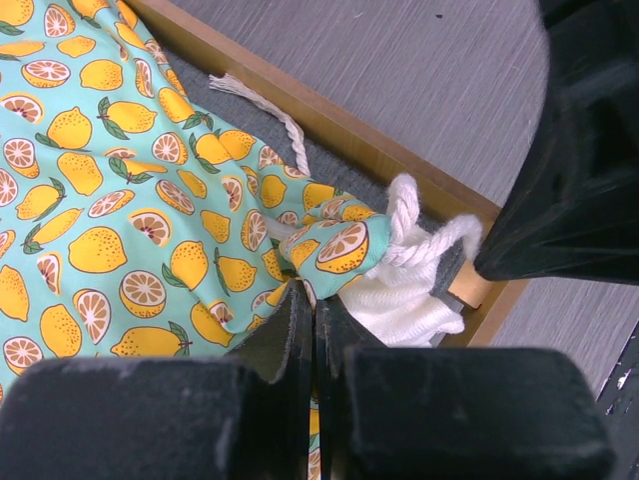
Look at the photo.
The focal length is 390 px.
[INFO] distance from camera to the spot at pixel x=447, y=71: 33 cm
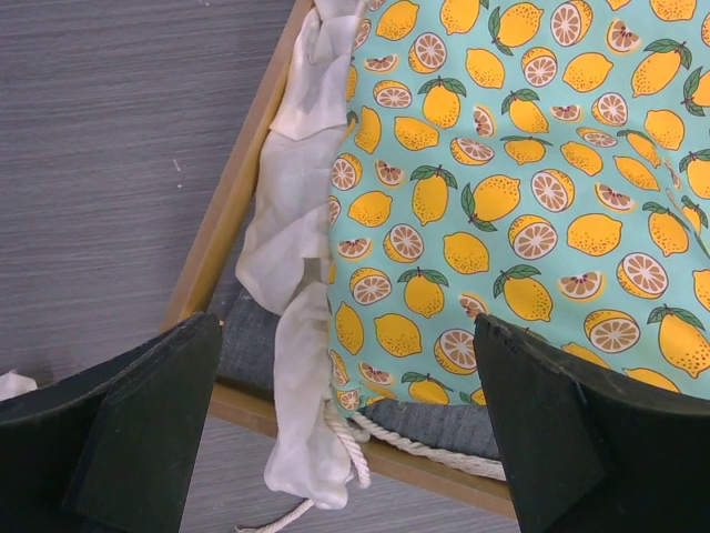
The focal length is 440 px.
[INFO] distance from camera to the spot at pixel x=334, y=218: 22 cm
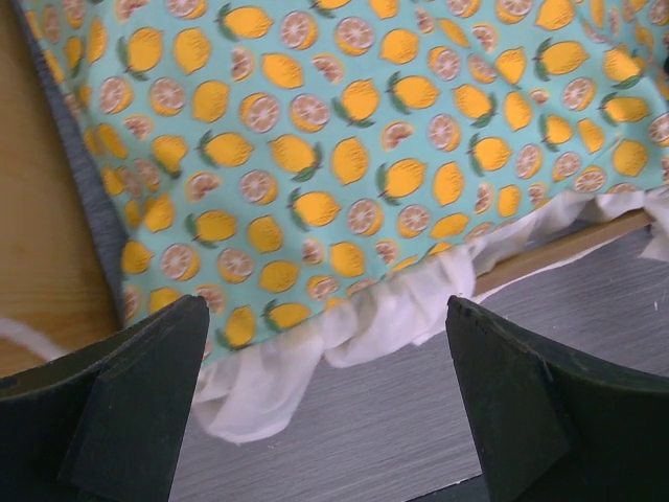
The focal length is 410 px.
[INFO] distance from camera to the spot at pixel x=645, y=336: 40 cm
